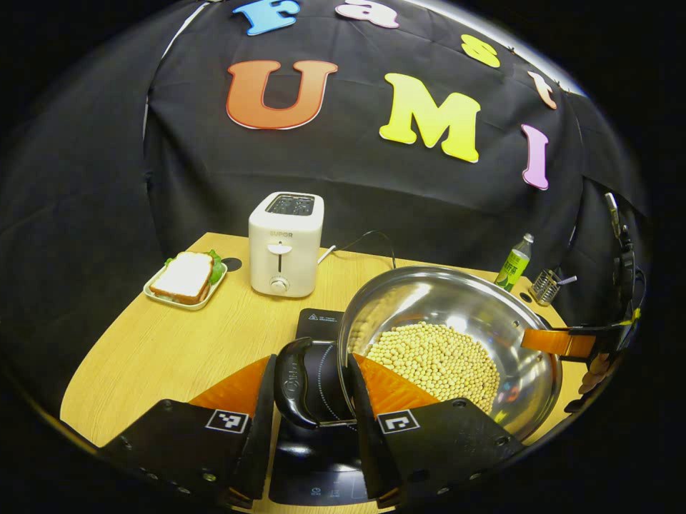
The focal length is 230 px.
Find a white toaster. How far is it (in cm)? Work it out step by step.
Pixel: (284, 243)
Edges: (249, 241), (319, 247)
Size in the image = √((319 − 249)² + (247 − 241)²) = 70 px
Real size ≈ 11.1 cm
Distance = focal length × real size ÷ size in the image = 230 × 11.1 ÷ 70 = 36.5 cm
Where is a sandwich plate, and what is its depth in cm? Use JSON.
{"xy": [186, 278], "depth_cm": 34.5}
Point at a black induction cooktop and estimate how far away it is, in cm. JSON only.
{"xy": [316, 323], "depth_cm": 30.5}
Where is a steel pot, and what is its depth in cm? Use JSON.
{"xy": [471, 300], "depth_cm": 23.5}
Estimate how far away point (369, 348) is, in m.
0.199
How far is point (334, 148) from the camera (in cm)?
54.9
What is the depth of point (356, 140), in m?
0.538
